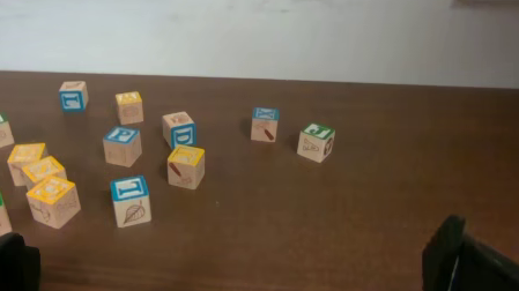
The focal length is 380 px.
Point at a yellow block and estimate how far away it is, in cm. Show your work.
Location: (185, 155)
Endpoints: (171, 152), (201, 157)
Size in pixels = sqrt((201 - 171)^2 + (157 - 152)^2) = 30 px
Real size: about 3.1 cm
Distance = focal length * real size / size in pixels = 380 * 3.1 / 30 = 39.3 cm
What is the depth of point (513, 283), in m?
0.067
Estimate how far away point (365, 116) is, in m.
0.524
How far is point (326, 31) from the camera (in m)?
0.587
